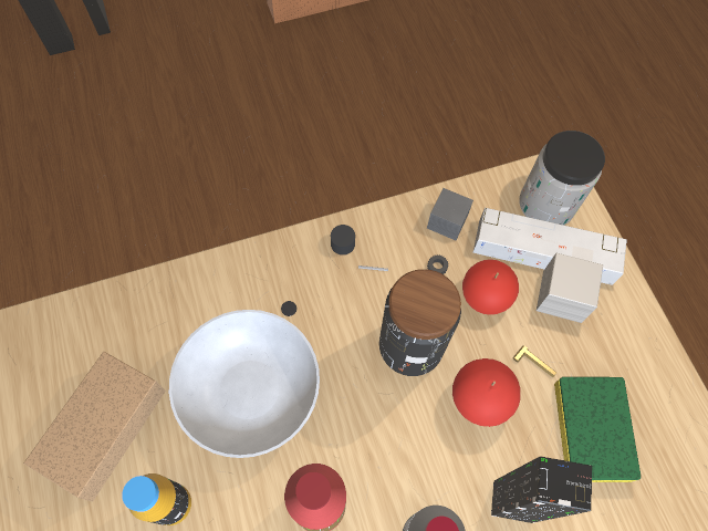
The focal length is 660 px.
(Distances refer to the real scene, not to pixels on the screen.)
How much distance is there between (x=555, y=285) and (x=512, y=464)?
0.20 metres

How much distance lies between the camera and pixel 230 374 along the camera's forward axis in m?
0.77

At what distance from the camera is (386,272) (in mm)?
825

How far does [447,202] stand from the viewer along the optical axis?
0.82 m

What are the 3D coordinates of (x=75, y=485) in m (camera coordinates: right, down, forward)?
(-0.285, 0.225, 0.672)

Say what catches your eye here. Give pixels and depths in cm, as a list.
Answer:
- bottle [156, 499]: 60.2 cm
- jar [562, 177]: 75.2 cm
- cylinder [342, 239]: 81.6 cm

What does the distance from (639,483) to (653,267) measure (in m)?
1.02

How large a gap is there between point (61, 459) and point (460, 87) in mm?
1478

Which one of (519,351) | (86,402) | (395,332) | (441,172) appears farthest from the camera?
(441,172)

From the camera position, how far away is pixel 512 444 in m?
0.74

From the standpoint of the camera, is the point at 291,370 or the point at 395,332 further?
the point at 291,370

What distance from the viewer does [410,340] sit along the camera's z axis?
25.79 inches

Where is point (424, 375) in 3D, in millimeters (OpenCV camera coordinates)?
(82, 128, 773)

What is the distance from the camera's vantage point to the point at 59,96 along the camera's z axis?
181.0 centimetres

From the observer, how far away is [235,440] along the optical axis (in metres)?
0.72

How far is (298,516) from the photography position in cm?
59.4

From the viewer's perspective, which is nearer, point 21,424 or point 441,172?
point 21,424

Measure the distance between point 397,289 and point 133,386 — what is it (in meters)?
0.31
